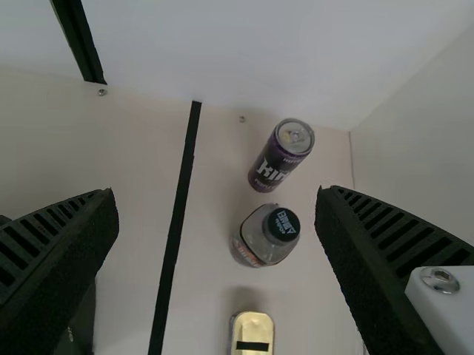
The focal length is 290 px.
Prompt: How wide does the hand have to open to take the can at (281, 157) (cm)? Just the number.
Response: 5.2

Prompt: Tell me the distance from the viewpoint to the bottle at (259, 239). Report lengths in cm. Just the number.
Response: 33.6

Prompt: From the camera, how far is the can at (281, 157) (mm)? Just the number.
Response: 383

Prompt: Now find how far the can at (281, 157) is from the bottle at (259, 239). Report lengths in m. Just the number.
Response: 0.114

